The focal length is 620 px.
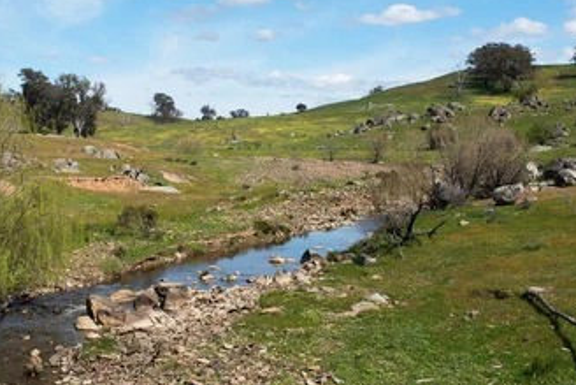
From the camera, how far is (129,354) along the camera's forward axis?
72.6ft

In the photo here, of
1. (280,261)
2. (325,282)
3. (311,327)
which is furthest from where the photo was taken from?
(280,261)

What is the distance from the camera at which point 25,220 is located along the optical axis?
25902 millimetres

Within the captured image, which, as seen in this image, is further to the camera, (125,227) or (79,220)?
(125,227)

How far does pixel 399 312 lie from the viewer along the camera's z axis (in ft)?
81.3

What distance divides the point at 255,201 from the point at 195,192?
9.19 meters

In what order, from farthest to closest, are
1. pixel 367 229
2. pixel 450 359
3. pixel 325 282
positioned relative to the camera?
1. pixel 367 229
2. pixel 325 282
3. pixel 450 359

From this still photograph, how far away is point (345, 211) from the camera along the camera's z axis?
5808cm

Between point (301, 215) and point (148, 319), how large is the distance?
103 feet

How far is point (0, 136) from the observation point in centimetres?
2485

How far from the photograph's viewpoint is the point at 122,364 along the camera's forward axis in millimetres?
21038

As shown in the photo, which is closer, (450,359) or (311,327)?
(450,359)

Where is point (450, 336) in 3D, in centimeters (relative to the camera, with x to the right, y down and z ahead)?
(542, 489, 2156)

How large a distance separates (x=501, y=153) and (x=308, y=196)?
1976cm

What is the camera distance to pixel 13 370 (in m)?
20.7

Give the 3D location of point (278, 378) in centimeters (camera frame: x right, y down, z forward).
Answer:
(-31, 572, 1891)

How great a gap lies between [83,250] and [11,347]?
15.1 m

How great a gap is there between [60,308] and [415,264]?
17.5 m

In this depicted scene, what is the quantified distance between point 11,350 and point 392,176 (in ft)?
96.7

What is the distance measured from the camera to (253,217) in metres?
53.5

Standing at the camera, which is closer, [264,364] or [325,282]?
[264,364]

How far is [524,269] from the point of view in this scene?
28232 millimetres

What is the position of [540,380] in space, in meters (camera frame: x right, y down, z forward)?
(6.79, 5.14, 17.61)
